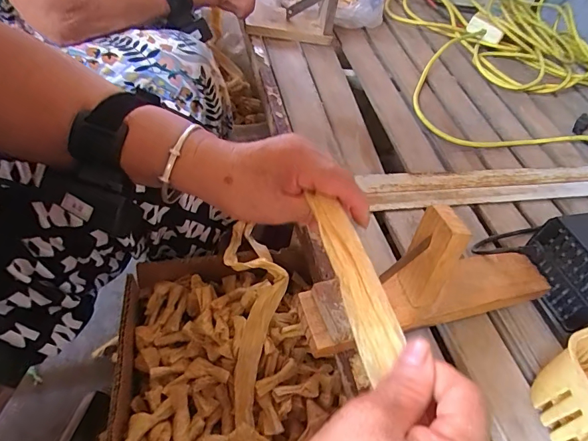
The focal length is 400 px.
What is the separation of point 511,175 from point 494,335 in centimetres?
29.9

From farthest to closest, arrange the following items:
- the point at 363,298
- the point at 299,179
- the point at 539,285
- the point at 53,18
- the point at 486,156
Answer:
the point at 486,156 > the point at 53,18 > the point at 539,285 > the point at 299,179 > the point at 363,298

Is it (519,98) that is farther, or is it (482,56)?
(482,56)

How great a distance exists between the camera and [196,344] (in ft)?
1.59

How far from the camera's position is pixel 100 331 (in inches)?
28.79

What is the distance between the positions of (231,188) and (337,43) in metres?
0.56

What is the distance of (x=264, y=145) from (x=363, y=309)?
5.17 inches

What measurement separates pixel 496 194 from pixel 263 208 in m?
0.42

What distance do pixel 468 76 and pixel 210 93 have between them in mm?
529

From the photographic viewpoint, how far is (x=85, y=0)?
49.2 cm

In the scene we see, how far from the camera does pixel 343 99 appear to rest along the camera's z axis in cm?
65.3

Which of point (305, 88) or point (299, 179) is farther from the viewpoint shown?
point (305, 88)

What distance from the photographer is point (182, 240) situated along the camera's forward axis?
0.53 metres

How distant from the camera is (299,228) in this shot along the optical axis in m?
0.49

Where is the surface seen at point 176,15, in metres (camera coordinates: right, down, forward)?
(-0.157, -0.277, 0.563)

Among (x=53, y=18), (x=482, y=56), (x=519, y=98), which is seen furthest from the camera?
(x=482, y=56)

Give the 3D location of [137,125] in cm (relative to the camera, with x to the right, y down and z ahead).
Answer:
(-11.1, -6.8, 29.9)

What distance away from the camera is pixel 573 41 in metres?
0.89

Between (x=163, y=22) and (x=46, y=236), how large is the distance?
325mm

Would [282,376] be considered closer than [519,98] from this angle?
Yes

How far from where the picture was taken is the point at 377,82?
709 millimetres

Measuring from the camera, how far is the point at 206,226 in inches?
20.94

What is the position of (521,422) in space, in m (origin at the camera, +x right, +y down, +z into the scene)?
(0.200, 0.178, 0.339)
